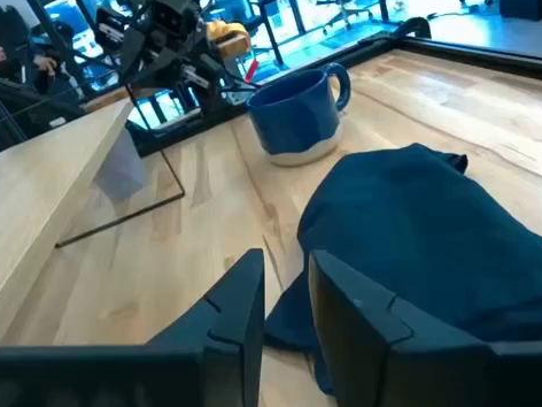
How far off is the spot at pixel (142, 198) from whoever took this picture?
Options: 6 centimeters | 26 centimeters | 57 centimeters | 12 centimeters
57 centimeters
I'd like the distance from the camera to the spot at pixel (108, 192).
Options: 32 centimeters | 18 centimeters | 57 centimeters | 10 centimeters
57 centimeters
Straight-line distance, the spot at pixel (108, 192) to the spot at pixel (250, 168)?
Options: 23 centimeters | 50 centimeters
23 centimeters
